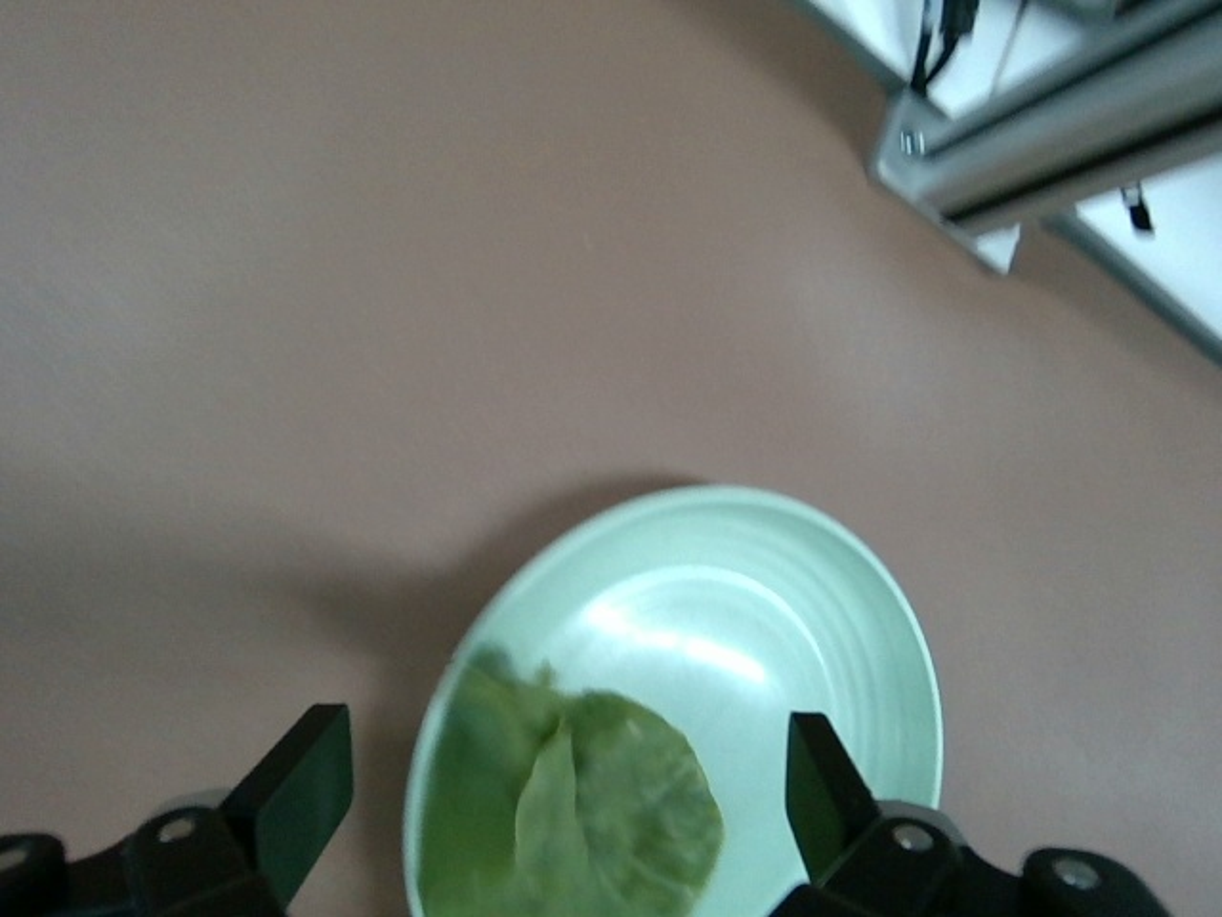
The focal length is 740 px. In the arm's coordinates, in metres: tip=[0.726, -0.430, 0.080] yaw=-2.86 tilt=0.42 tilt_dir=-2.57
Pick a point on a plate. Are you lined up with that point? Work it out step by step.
Plate: at (728, 606)
Going straight down, the gripper lands at: (502, 681)
Offset right in the picture ≈ 0.085 m
Offset up in the picture ≈ 0.015 m
Picture right, in the arm's axes = (cos(yaw), sin(yaw)) = (cos(-2.86), sin(-2.86)) = (-0.961, -0.278)
Picture up, in the arm's axes = (-sin(yaw), cos(yaw)) = (0.278, -0.961)
Move = offset right × picture right + offset up × picture up = 0.085 × (-0.961, -0.278) + 0.015 × (0.278, -0.961) = (-0.078, -0.038) m
Target = tip + move = (0.726, -0.430) + (-0.078, -0.038) = (0.648, -0.468) m
Distance to move = √((-0.078)² + (-0.038)²) = 0.087 m
Lined up (within 0.02 m)? 0.087 ≥ 0.02, so no
